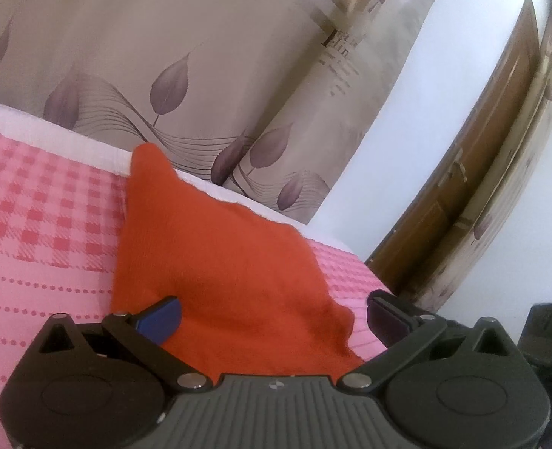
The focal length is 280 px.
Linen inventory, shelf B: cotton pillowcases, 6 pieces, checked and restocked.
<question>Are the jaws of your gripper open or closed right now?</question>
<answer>My gripper's jaws are open.</answer>
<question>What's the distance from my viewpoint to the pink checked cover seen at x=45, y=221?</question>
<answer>145 mm, roughly.</answer>
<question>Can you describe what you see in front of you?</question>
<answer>An orange cloth lies draped on a pink checked cover, with a leaf-patterned curtain, a white wall and a brown door behind it, and my black gripper at the bottom of the tilted view.</answer>
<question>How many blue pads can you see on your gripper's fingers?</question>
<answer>Two blue pads</answer>
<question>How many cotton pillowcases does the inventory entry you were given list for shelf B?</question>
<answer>6 pieces</answer>
